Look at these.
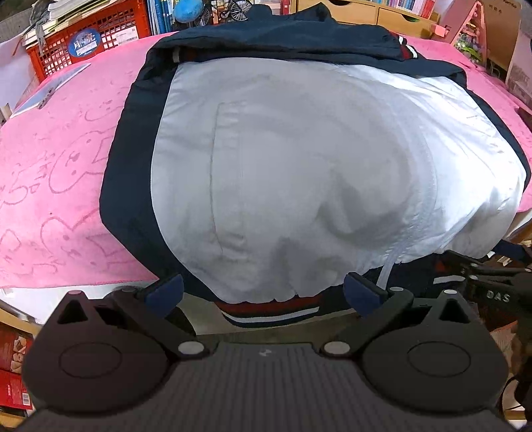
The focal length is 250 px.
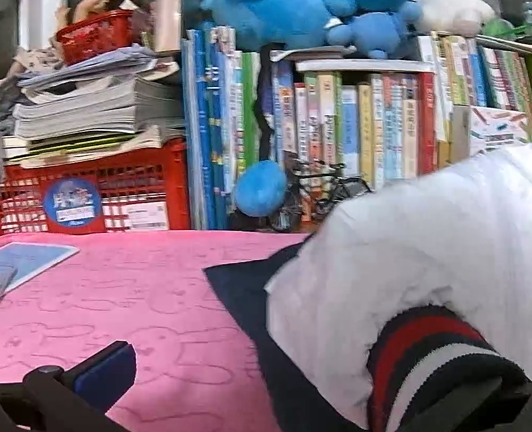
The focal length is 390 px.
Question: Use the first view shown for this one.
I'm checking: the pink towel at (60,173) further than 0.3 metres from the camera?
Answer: No.

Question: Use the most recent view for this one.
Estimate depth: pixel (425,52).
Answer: The depth is 0.540 metres.

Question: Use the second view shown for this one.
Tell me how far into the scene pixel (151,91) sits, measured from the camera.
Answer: Pixel (151,91) sits about 0.474 metres away.

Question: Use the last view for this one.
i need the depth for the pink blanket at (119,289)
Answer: The pink blanket at (119,289) sits about 0.392 metres away.

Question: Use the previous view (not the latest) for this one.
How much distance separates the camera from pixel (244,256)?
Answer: Approximately 0.134 metres.

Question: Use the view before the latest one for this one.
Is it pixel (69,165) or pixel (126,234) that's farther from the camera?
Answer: Farther: pixel (69,165)

